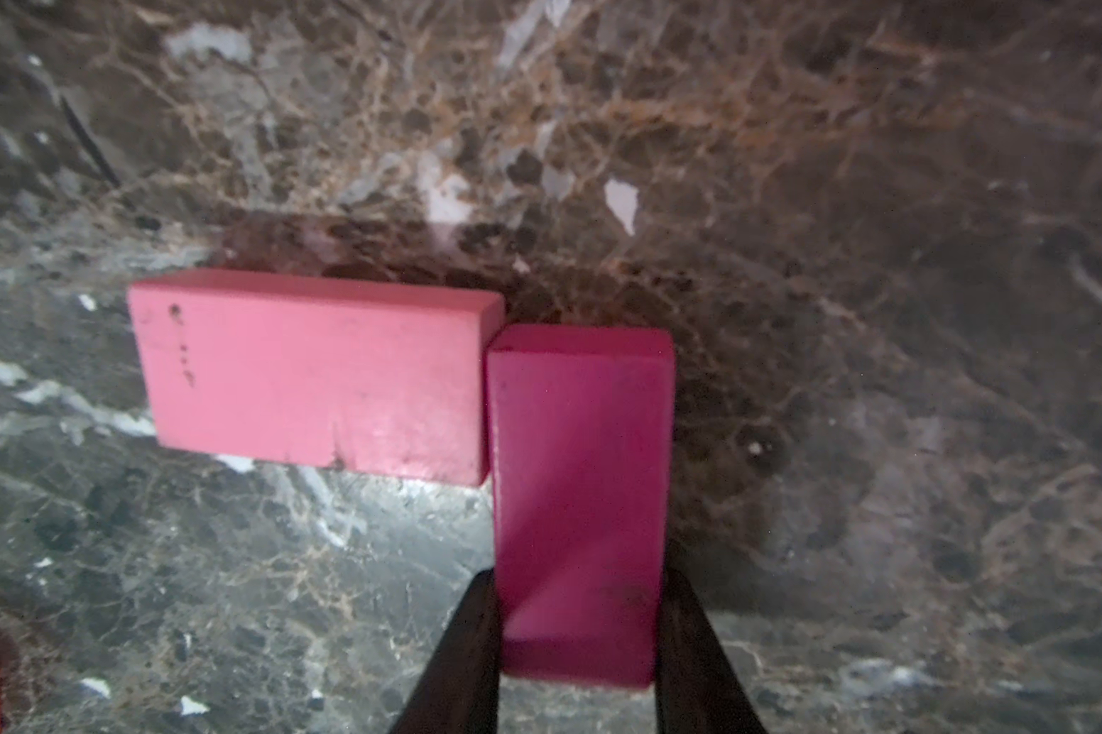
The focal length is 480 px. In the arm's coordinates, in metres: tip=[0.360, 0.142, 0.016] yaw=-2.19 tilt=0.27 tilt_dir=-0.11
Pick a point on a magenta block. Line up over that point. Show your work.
Magenta block: at (578, 495)
Where the gripper would land: (574, 592)
Error right in the picture ~ 0.002 m
Error up in the picture ~ 0.028 m
Picture right, in the arm's axes = (cos(yaw), sin(yaw)) = (cos(-2.19), sin(-2.19)) = (-0.580, -0.814)
Picture up, in the arm's axes = (-sin(yaw), cos(yaw)) = (0.814, -0.580)
Move = error right * picture right + error up * picture up = 0.002 * (-0.580, -0.814) + 0.028 * (0.814, -0.580) = (0.022, -0.018) m
Target = tip + move = (0.360, 0.142) + (0.022, -0.018) = (0.382, 0.124) m
Distance to move = sqrt(0.022**2 + (-0.018)**2) = 0.028 m
Already lined up (within 0.02 m)? 0.028 >= 0.02, so no
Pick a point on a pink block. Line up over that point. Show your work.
Pink block: at (317, 369)
Where the gripper would land: (574, 592)
Error right in the picture ~ -0.040 m
Error up in the picture ~ 0.046 m
Picture right, in the arm's axes = (cos(yaw), sin(yaw)) = (cos(-2.19), sin(-2.19)) = (-0.580, -0.814)
Picture up, in the arm's axes = (-sin(yaw), cos(yaw)) = (0.814, -0.580)
Move = error right * picture right + error up * picture up = -0.040 * (-0.580, -0.814) + 0.046 * (0.814, -0.580) = (0.061, 0.006) m
Target = tip + move = (0.360, 0.142) + (0.061, 0.006) = (0.421, 0.148) m
Distance to move = sqrt(0.061**2 + 0.006**2) = 0.061 m
Already lined up (within 0.02 m)? 0.061 >= 0.02, so no
